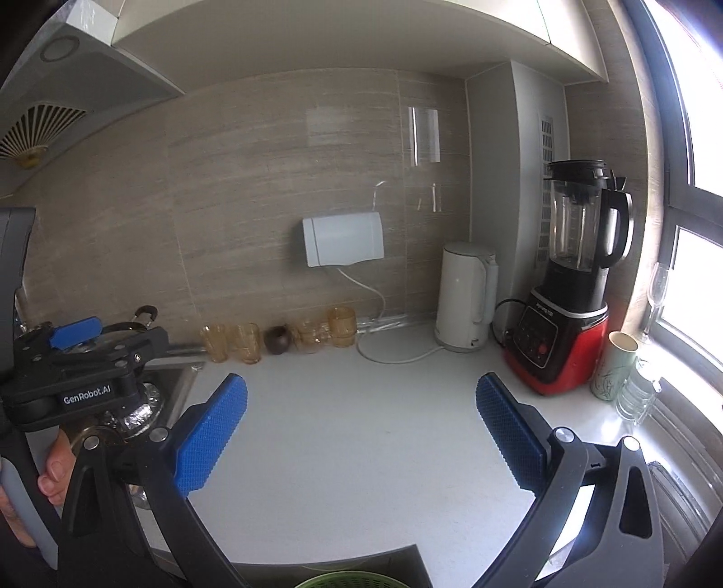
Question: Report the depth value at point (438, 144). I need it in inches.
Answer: 25.2 in

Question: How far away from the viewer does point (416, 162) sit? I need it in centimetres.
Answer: 64.9 cm

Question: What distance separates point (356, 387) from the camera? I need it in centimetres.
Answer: 58.3 cm

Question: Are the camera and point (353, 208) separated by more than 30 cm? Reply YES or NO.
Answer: YES

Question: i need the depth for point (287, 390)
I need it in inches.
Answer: 22.8 in

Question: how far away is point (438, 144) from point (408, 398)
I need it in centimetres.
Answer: 62.9 cm

